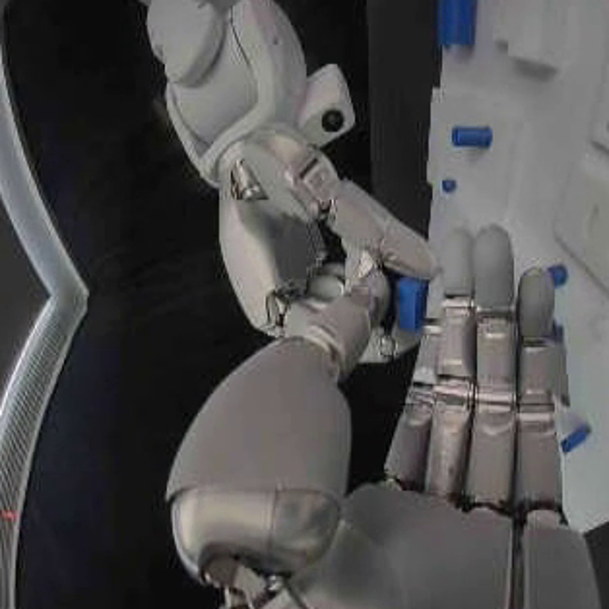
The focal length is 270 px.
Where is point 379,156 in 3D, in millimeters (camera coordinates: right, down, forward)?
(174, -303, 613)

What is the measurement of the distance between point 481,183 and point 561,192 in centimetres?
9.4

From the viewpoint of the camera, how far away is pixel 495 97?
0.17 meters

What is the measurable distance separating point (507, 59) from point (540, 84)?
0.141 ft

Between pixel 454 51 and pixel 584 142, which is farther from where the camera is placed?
pixel 454 51

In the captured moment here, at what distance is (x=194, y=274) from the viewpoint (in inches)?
43.69

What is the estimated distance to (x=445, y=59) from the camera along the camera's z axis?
23.3 cm

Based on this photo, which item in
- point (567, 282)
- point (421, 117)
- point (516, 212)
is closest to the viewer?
point (567, 282)

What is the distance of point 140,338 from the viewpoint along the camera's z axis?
984 millimetres

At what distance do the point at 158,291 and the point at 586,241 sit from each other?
1.32 m

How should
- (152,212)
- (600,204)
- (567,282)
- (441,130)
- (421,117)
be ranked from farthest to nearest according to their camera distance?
(152,212) > (421,117) > (441,130) > (567,282) > (600,204)

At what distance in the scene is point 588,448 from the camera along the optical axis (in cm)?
11.2

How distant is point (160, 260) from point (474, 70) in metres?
1.40

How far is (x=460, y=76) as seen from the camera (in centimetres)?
21.4

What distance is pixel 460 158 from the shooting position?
0.24m

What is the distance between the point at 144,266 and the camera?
1.29 metres

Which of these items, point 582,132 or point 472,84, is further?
point 472,84

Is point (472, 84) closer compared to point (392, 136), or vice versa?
point (472, 84)

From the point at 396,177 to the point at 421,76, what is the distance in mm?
217

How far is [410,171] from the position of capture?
0.44 m

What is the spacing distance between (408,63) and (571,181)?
33.3 centimetres

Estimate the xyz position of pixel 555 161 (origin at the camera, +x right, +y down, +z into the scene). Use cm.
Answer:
(17.2, -9.0, 12.2)

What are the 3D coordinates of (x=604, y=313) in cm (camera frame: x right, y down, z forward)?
(19.3, -0.1, 9.7)
